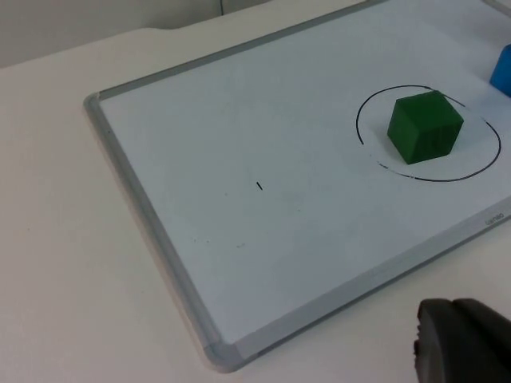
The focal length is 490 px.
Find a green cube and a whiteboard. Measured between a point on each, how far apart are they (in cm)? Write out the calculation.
Green cube: at (426, 124), depth ≈ 48.4 cm
Whiteboard: at (283, 207), depth ≈ 48.9 cm
Offset across the image ≈ 16.3 cm
Depth offset = 48.9 - 48.4 = 0.5 cm
Distance = sqrt(offset across the image^2 + depth offset^2) = sqrt(16.3^2 + 0.5^2) = 16.3 cm
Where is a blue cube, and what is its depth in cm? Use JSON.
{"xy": [499, 72], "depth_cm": 58.0}
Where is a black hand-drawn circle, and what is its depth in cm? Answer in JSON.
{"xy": [386, 89], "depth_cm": 60.3}
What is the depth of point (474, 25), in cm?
68.7
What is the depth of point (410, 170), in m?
0.514
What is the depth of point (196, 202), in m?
0.499
